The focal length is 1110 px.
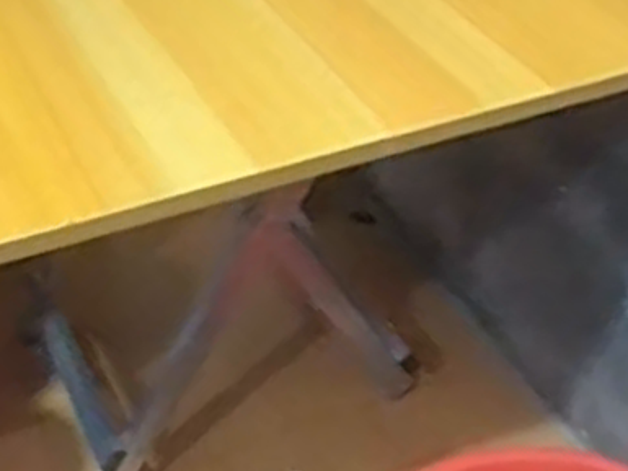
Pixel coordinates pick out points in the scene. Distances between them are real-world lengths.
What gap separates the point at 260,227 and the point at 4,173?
340 mm

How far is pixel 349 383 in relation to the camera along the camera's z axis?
1.23 metres

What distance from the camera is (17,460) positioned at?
3.605ft

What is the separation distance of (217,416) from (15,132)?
1.888 feet

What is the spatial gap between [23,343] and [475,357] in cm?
50.4

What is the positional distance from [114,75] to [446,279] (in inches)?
25.80

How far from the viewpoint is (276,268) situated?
1.01 meters

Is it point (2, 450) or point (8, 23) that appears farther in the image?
point (2, 450)

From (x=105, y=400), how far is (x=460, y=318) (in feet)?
1.37

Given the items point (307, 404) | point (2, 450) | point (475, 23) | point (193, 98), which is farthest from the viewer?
point (307, 404)

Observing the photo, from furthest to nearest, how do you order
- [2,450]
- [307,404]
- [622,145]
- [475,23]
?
1. [307,404]
2. [2,450]
3. [622,145]
4. [475,23]

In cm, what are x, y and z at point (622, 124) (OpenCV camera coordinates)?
(25.8, -9.3, 96.9)

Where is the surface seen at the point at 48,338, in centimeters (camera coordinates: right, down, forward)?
(-29.7, 11.5, 122.1)

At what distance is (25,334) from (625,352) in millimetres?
625

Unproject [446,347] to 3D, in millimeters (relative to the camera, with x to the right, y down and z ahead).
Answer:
(149, 128, 1288)

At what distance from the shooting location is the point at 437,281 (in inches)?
52.19

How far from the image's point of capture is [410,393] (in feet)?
3.99

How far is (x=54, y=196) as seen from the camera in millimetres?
648

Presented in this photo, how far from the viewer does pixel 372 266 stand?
54.78 inches

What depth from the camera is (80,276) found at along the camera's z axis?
1.20 metres

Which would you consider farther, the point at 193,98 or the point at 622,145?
the point at 622,145

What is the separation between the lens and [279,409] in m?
1.21

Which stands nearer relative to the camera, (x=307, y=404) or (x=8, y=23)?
(x=8, y=23)
